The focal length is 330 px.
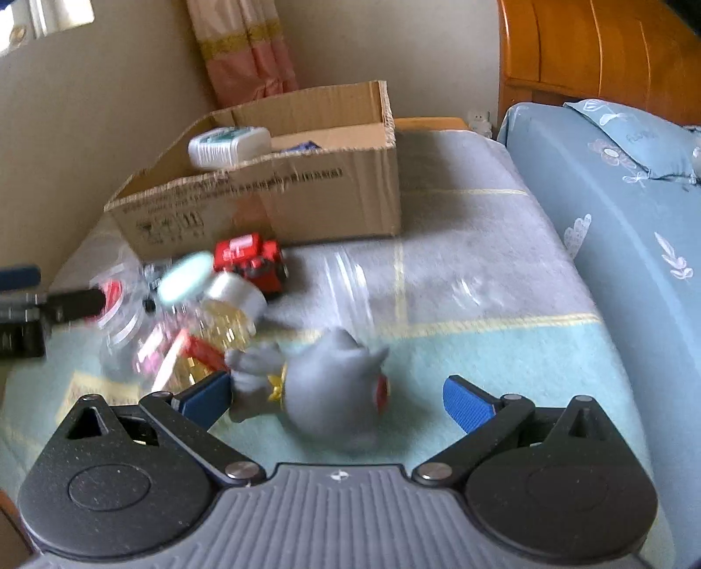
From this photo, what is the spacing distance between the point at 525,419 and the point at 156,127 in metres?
0.820

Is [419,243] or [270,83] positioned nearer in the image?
[419,243]

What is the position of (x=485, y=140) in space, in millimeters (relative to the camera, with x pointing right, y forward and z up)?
(191, 366, 214)

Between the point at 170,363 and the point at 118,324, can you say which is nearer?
the point at 170,363

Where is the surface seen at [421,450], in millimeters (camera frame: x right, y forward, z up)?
(40, 148, -75)

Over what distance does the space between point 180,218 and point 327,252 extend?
0.126 m

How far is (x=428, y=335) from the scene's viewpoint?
192mm

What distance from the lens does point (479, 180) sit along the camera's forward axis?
29.5 centimetres

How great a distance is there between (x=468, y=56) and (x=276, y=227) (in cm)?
112.9

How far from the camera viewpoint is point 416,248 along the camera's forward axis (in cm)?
24.1

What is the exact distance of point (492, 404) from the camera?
9.3 cm

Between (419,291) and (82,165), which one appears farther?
(82,165)

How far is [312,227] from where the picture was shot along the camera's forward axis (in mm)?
245

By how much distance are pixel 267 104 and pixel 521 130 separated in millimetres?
764

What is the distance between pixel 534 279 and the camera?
8.09 inches

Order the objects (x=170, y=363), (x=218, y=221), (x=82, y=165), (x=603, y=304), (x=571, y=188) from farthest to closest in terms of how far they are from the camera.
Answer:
(x=571, y=188)
(x=603, y=304)
(x=82, y=165)
(x=218, y=221)
(x=170, y=363)

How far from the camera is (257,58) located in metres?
0.675

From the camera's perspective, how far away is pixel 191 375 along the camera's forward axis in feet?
0.506

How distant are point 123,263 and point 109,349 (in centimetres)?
12.0

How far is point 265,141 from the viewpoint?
1.108ft

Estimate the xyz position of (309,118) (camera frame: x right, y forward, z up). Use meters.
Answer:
(-0.045, 0.395, 0.251)

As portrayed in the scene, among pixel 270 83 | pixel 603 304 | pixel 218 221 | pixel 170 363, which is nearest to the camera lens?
pixel 170 363

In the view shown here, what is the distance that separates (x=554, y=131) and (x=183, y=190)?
0.859 m
